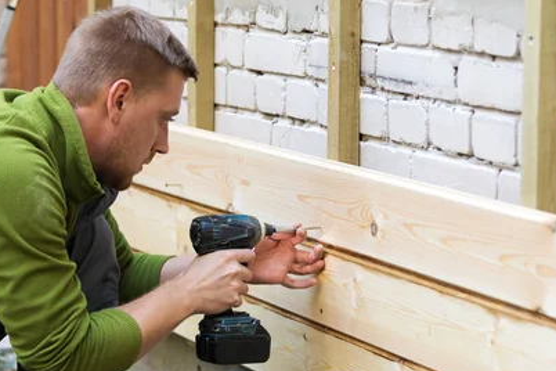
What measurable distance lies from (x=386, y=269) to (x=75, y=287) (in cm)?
77

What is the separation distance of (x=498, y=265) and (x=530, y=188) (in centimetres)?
18

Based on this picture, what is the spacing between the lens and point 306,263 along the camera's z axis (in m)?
3.35

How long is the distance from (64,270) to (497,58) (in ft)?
3.55

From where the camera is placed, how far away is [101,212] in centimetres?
332

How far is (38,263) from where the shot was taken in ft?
8.93

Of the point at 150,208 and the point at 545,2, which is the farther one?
the point at 150,208

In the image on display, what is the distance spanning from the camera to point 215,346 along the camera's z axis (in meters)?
3.17

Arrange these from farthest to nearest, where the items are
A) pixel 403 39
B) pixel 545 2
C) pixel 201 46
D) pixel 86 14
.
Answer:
pixel 86 14 > pixel 201 46 > pixel 403 39 > pixel 545 2

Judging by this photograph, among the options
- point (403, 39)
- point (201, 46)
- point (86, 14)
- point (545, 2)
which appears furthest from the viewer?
point (86, 14)

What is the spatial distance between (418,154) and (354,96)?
0.30m

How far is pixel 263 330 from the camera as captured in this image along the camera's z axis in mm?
3264

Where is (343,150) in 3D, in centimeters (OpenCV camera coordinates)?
(18, -9, 342)

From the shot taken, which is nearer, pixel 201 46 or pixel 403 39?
pixel 403 39

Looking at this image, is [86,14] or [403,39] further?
[86,14]

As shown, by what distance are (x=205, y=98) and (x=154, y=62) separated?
4.00 feet

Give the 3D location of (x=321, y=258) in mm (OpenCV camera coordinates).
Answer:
(115, 191, 3351)

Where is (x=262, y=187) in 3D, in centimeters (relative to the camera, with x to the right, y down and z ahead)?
(-4, 1, 359)

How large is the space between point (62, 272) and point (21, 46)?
9.82 feet

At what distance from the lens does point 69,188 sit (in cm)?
291

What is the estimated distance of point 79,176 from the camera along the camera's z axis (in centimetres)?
288

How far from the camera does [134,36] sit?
2.88 m

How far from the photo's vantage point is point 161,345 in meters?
4.43
